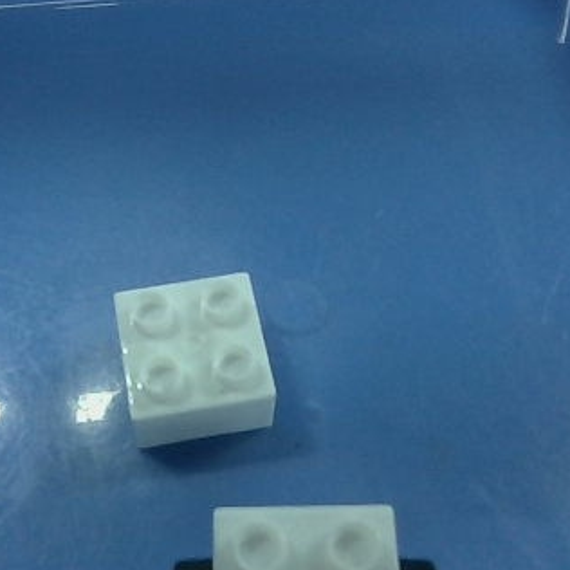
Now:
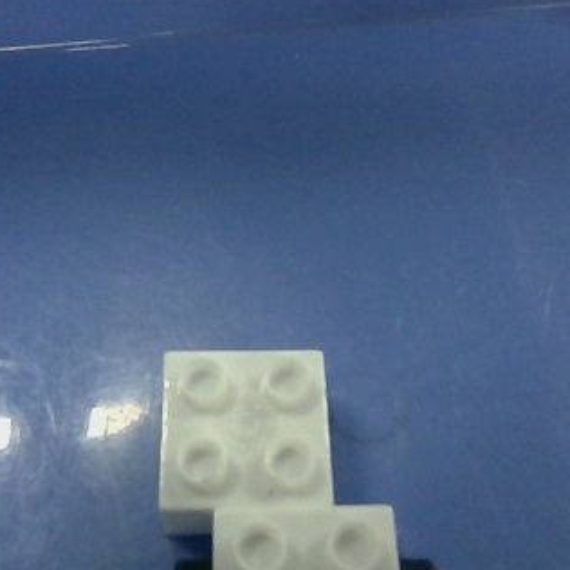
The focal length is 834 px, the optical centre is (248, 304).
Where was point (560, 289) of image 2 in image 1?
[469, 214]
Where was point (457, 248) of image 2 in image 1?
[383, 179]
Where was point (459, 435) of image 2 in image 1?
[377, 332]
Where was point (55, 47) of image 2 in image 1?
[36, 7]
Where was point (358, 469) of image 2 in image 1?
[291, 359]
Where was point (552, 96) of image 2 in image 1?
[472, 51]
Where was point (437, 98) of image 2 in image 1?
[372, 53]
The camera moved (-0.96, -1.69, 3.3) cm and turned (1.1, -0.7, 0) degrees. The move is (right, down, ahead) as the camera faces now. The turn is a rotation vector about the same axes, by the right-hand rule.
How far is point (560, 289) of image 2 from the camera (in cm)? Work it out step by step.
In image 1: (469, 214)
Lens distortion: small
Without the rotation = (469, 214) rotated by (-1.1, 0.7, 0) degrees = (480, 230)
Shift in x = 480 − 560 = -80 px
Pixels from centre = 480 − 248 = 232 px
Depth = (focal length × move right − pixels from centre × move ahead) ÷ shift = (834 × (-0.96) − 232 × 3.3) ÷ (-80) = (-800.64 − 765.6) ÷ (-80) = -1566.24 ÷ (-80) = 19.6 cm
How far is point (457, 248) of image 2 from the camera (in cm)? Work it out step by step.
In image 1: (383, 179)
Lens distortion: small
Without the rotation = (383, 179) rotated by (-1.1, 0.7, 0) degrees = (393, 195)
Shift in x = 393 − 457 = -64 px
Pixels from centre = 393 − 248 = 145 px
Depth = (focal length × move right − pixels from centre × move ahead) ÷ shift = (834 × (-0.96) − 145 × 3.3) ÷ (-64) = (-800.64 − 478.5) ÷ (-64) = -1279.14 ÷ (-64) = 20.0 cm
